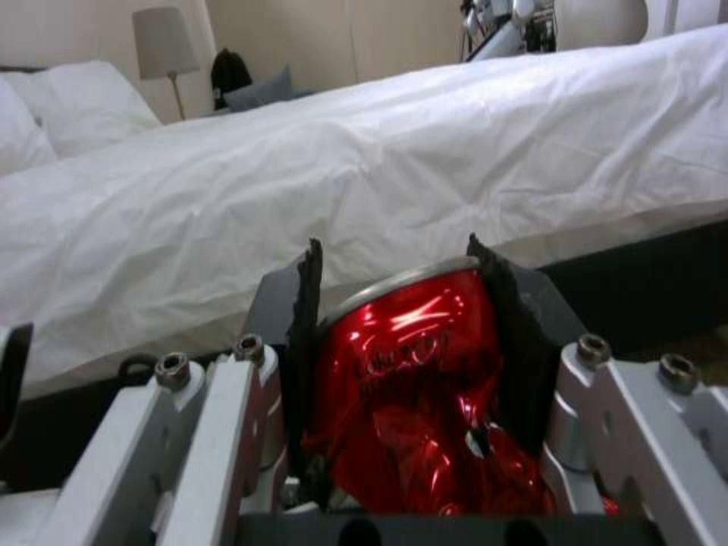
### From where this photo was taken, how far away is pixel <563, 119>?
Approximately 52.9 cm.

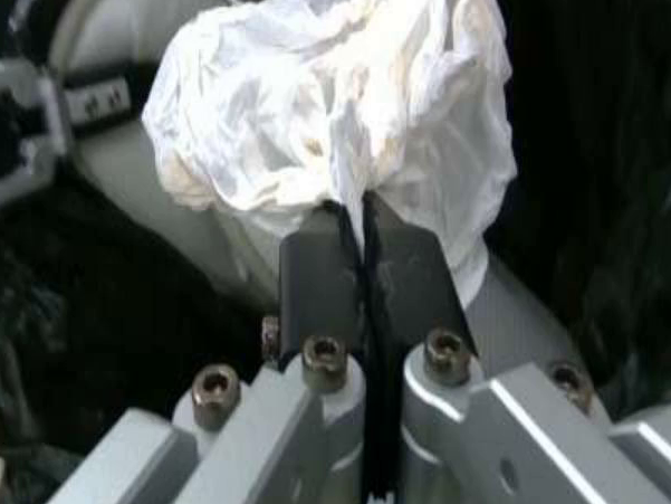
### From where this photo was taken, how far away is pixel <312, 192>?
Approximately 12.9 cm.

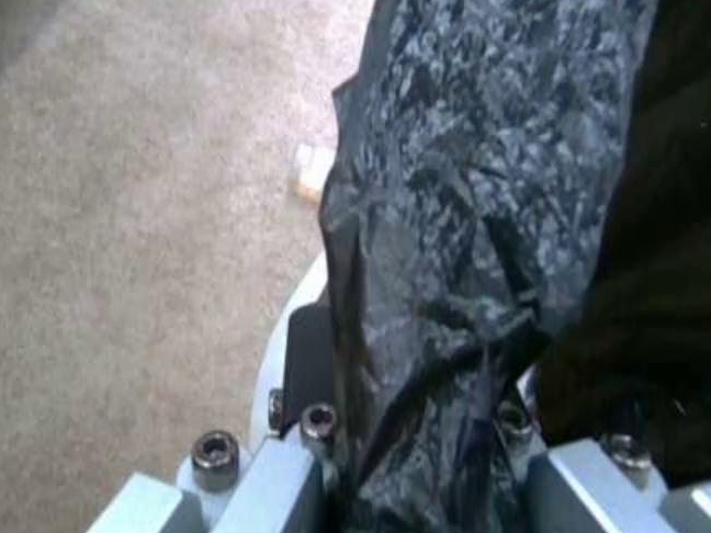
### From where this photo was taken, how far away is pixel <132, 500>?
Approximately 7.9 cm.

